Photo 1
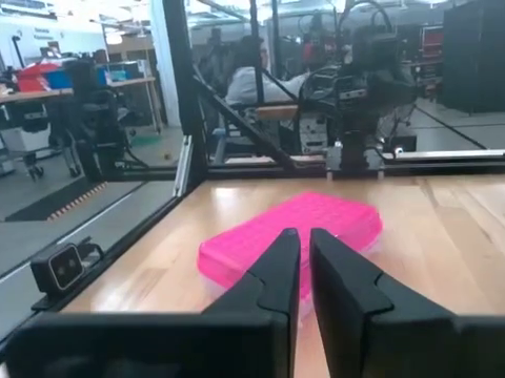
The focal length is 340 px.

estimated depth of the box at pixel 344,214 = 0.4 metres
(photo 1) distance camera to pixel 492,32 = 4.2 metres
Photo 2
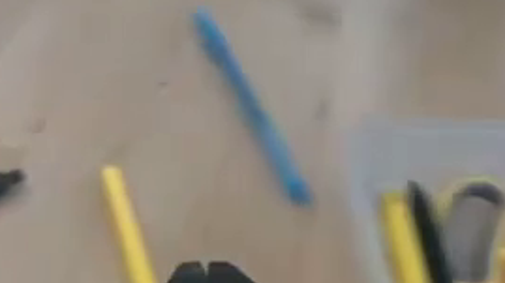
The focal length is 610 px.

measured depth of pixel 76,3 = 0.4 metres
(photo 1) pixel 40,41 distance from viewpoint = 4.7 metres
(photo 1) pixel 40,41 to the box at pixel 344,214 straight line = 5.6 metres
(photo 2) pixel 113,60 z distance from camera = 0.3 metres
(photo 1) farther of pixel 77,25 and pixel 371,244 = pixel 77,25
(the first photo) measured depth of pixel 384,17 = 0.6 metres
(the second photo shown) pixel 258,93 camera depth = 0.3 metres
